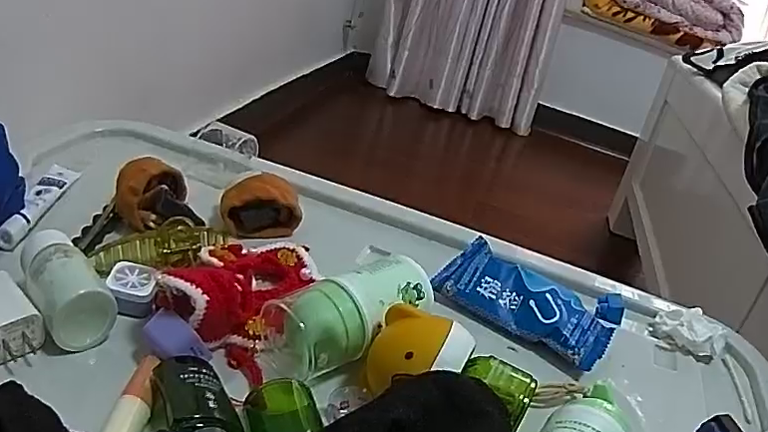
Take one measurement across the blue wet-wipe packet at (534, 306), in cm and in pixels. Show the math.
Physical span ~ 12.4 cm
Opposite edges: (445, 267), (611, 340)
Apparent span = sqrt((611 - 445)**2 + (340 - 267)**2) = 181 px
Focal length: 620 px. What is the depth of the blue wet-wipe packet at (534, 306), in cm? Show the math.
Depth = focal length * physical span / apparent span = 620 * 12.4 / 181 = 42.5 cm
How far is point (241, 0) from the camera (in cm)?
118.9
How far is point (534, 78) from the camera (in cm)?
193.4
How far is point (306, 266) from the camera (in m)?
0.403
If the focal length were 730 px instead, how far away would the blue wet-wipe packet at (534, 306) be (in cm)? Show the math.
Depth = focal length * physical span / apparent span = 730 * 12.4 / 181 = 50.0 cm
